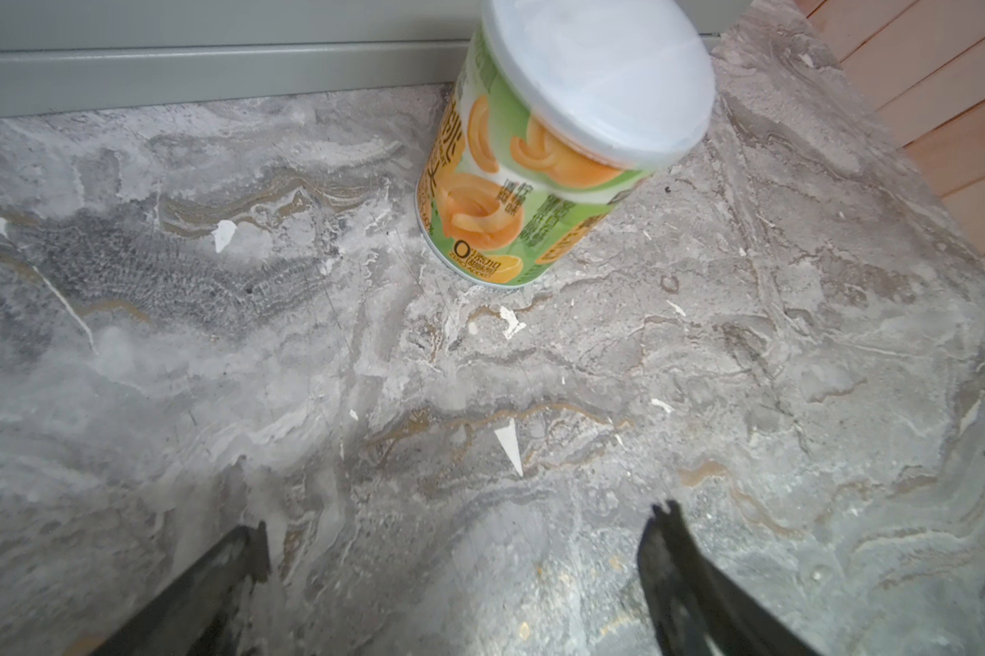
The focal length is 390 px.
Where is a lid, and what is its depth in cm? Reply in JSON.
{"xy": [593, 40], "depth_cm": 10.5}
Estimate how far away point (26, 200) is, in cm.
12.7
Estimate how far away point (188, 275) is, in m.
0.14
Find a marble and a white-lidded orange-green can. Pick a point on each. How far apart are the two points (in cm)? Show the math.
Marble: pixel (153, 389), depth ~ 12.1 cm
White-lidded orange-green can: pixel (581, 100), depth ~ 9.7 cm
Offset in the image plane ~ 14.5 cm
Depth offset = 12.1 - 9.7 = 2.4 cm
Distance = sqrt(offset in the image plane**2 + depth offset**2) = sqrt(14.5**2 + 2.4**2) = 14.7 cm
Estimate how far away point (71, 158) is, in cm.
13.5
